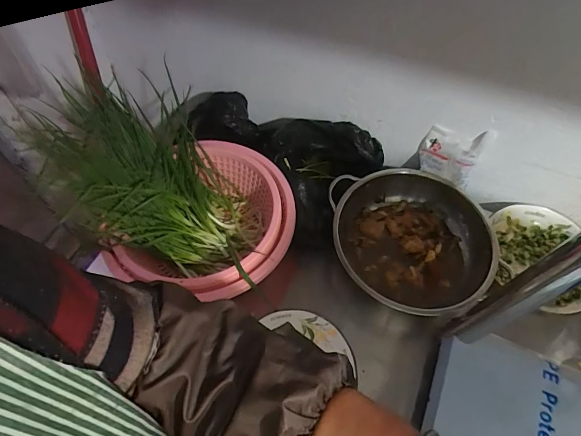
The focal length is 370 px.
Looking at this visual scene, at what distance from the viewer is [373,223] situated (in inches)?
27.16

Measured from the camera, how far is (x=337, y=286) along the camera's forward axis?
671 mm

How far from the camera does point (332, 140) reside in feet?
2.221

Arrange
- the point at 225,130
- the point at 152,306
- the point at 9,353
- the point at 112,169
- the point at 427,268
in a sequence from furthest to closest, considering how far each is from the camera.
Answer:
the point at 225,130 > the point at 427,268 > the point at 112,169 > the point at 152,306 > the point at 9,353

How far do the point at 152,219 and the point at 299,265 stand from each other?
0.839 feet

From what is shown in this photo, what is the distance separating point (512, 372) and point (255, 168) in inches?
19.10

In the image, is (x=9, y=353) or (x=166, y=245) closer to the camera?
(x=9, y=353)

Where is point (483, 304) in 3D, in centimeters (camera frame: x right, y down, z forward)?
(24.0, 10.7, 45.3)

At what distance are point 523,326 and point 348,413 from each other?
480 mm

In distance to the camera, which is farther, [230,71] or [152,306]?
[230,71]

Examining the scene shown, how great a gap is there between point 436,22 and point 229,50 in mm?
370

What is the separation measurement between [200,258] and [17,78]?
0.371 metres

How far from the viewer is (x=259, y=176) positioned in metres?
0.625

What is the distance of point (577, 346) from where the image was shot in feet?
1.834

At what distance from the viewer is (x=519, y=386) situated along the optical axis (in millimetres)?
488

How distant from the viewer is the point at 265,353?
29.0 centimetres

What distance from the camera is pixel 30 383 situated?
0.660 ft

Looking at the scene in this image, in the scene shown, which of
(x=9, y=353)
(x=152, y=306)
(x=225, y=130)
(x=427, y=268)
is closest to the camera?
(x=9, y=353)

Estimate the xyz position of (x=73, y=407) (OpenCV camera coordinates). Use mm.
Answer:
(-127, 111, 222)

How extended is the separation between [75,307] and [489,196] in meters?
0.689

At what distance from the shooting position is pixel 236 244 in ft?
1.999

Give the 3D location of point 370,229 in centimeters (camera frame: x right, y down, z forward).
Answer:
(15.2, 2.2, 69.9)

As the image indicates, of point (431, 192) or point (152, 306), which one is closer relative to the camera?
point (152, 306)
